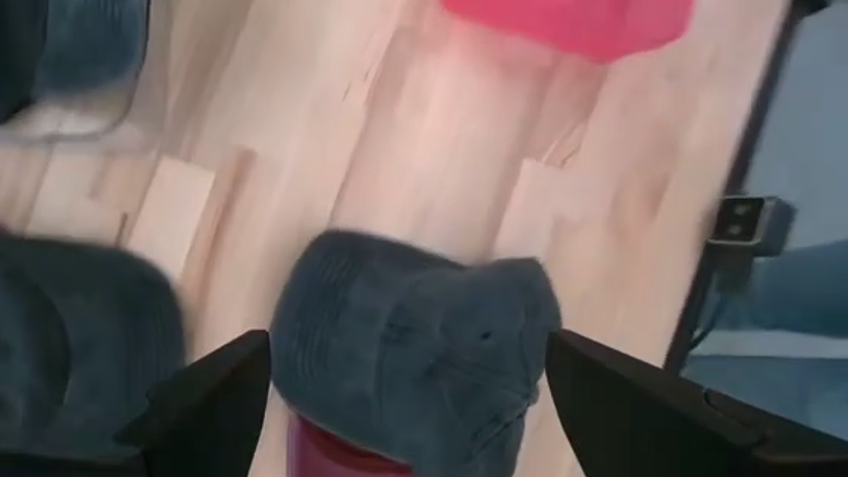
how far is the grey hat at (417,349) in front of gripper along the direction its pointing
20.2 cm
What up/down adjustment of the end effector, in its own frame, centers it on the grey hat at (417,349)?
Down 11.1 cm
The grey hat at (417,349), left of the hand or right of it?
Right
